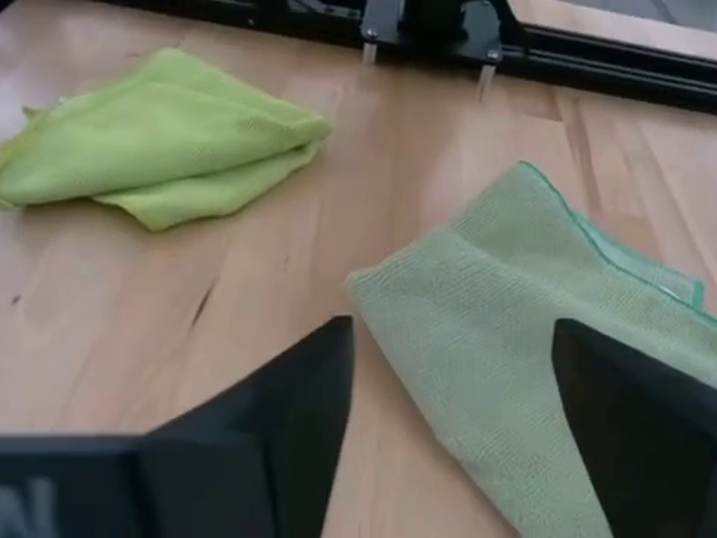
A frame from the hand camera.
The point at <112, 162> or the point at <76, 429>: which one is nearer the camera? Tell me briefly.
Answer:
The point at <76, 429>, by the look of it.
So how far away from us is the point at <607, 265> in this picture? Use cm. A rough figure will do. Tell me briefly.
Answer:
30 cm, roughly.
Any idea how far the point at <607, 265> is from the point at <32, 461>? Use cm. A rough figure will do. Tell me briefly.
Answer:
Looks like 32 cm.
So how much further back is the point at <566, 151> than the point at <395, 401>, then? Use cm. A rough figure will do. Tell me briefly.
Answer:
Depth difference is 14 cm.
Please compare the point at <469, 377> and the point at <32, 461> and say which is nearer to the camera. Tell me briefly.
Answer:
It looks like the point at <32, 461> is nearer.
How far from the point at <469, 377> is the point at <566, 151>? Use cm. A rough figure will do. Tell me briefly.
Answer:
Roughly 24 cm in a straight line.
Estimate the real-world distance between the point at <76, 429> and the point at <395, 401>. Use cm. A rough figure will do. Tell me briefly.
Answer:
It's about 14 cm.
